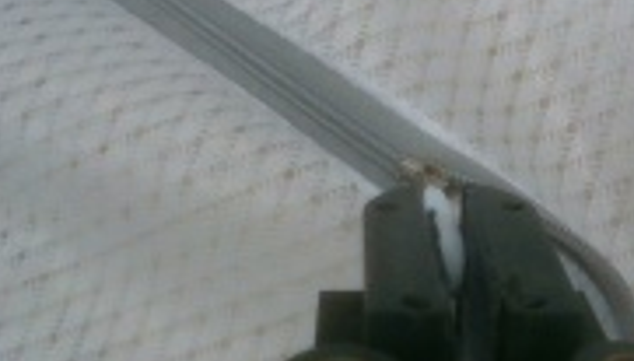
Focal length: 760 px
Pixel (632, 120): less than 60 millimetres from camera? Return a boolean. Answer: false
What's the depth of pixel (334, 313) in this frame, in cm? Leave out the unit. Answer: 8.6
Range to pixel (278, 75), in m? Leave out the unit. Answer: 0.173
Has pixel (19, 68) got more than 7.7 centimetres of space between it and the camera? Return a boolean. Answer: true
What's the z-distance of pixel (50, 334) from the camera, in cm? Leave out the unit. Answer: 16.7
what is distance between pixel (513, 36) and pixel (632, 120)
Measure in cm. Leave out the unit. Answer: 3.0
